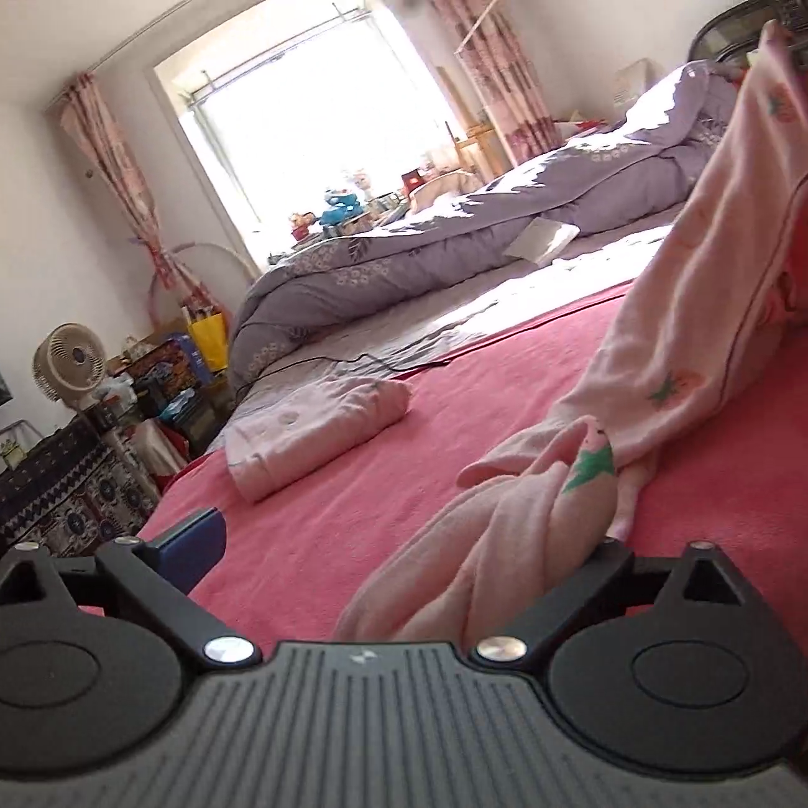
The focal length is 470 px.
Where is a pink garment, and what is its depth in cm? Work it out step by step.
Pixel: (273, 447)
Endpoints: (229, 470), (396, 380)
Size in pixels = √((396 - 229)² + (470 - 380)²) = 190 px
Real size ≈ 21.1 cm
Distance = focal length × real size / size in pixels = 470 × 21.1 / 190 = 52.2 cm
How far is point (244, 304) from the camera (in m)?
1.257
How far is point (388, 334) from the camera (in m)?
0.953
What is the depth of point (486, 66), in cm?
195.0
